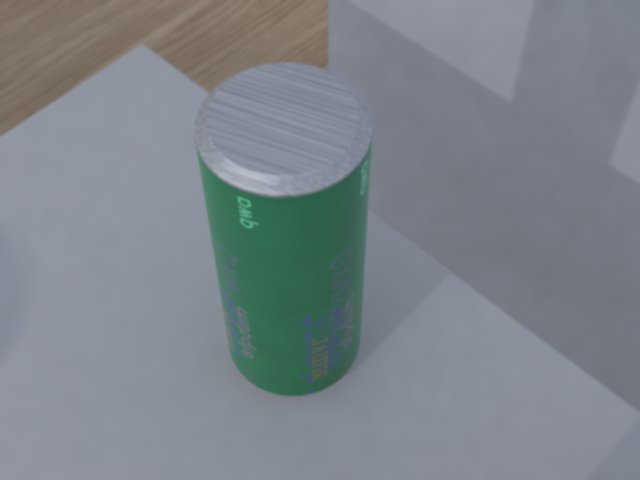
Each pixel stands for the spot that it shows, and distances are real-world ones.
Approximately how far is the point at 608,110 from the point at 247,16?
1.355 meters

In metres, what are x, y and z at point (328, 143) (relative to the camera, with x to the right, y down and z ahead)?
(0.002, -0.028, 0.278)

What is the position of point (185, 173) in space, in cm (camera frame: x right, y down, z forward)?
(-6.2, -3.1, 44.5)

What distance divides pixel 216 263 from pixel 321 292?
3.9cm

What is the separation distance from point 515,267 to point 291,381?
0.326 meters

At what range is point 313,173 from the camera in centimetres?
27.2

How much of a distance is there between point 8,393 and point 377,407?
145 mm

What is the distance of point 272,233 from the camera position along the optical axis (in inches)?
11.30

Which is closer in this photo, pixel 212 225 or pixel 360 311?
pixel 212 225

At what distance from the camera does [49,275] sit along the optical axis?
0.413 meters

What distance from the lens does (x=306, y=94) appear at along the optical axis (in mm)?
289

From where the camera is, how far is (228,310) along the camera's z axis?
0.345 metres

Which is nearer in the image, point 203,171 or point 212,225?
point 203,171

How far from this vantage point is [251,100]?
28.8 cm

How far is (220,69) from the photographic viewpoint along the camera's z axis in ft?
5.585

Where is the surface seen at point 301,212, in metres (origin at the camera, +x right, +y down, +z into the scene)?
(-0.005, -0.008, 0.279)

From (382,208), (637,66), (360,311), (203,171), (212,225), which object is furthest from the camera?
(382,208)

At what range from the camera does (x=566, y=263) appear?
2.004ft

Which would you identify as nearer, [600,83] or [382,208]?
[600,83]

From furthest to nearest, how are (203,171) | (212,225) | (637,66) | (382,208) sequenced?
(382,208) → (637,66) → (212,225) → (203,171)

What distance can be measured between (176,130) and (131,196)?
0.043 m

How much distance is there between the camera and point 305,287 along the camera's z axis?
312 mm
